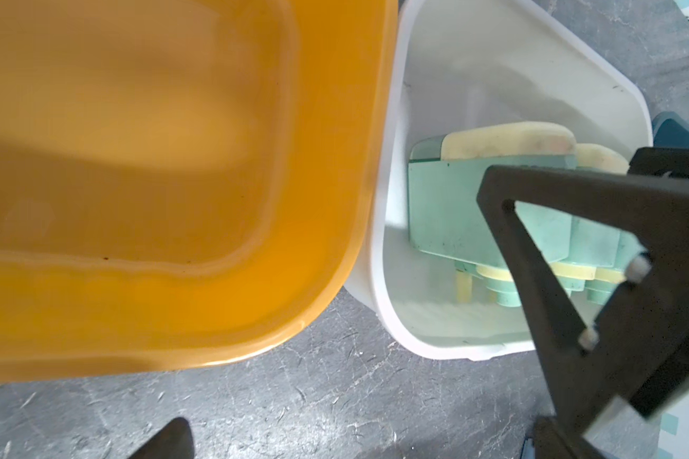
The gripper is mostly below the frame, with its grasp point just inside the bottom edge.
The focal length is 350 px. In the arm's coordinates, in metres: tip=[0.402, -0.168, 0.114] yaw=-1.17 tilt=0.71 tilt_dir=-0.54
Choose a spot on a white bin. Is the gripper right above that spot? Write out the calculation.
White bin: pixel (490, 63)
Going straight down, the gripper lands at: (246, 337)
Error right in the image ≈ 0.139 m
Error up in the image ≈ 0.141 m
Image right, in the arm's axes = (cos(yaw), sin(yaw)) = (cos(-1.17), sin(-1.17)) = (0.390, -0.921)
Image up, in the arm's axes = (-sin(yaw), cos(yaw)) = (0.921, 0.390)
Move = error right × image right + error up × image up = 0.139 × (0.390, -0.921) + 0.141 × (0.921, 0.390) = (0.184, -0.073) m
Goal = tip + move = (0.402, -0.168) + (0.184, -0.073) = (0.586, -0.241) m
Distance to move = √(0.184² + (-0.073)²) = 0.198 m
Lined up (within 0.02 m)? 0.198 ≥ 0.02, so no
